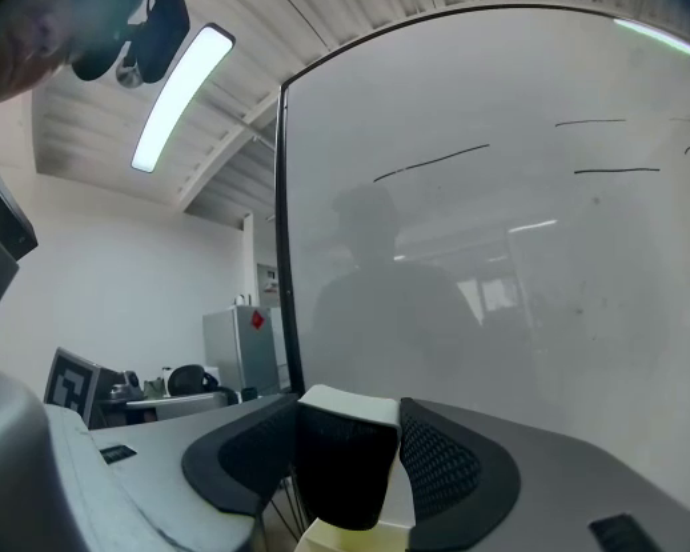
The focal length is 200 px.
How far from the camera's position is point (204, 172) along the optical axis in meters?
1.86

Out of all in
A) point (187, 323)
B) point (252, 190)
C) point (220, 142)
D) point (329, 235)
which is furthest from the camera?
point (252, 190)

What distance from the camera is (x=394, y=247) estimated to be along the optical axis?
0.682 ft

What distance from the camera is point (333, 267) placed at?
0.24 m

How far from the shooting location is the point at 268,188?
2.75 m

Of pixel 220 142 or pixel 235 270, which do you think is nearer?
pixel 220 142

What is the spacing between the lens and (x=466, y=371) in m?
0.15

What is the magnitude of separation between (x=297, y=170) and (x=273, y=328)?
2.56 metres

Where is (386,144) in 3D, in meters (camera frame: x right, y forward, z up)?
(0.052, 0.232, 0.168)

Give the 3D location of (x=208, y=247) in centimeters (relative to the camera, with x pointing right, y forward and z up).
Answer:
(-193.8, 258.0, 43.4)

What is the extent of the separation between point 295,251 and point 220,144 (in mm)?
2329

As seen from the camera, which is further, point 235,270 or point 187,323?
point 235,270

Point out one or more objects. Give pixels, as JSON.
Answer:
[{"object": "black-and-white eraser", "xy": [346, 470]}]

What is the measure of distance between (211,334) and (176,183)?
1.98 meters

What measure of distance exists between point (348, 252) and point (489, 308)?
0.16 meters

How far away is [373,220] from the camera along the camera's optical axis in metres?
0.23

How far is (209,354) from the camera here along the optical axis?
6.866 feet

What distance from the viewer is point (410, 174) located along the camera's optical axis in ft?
0.69
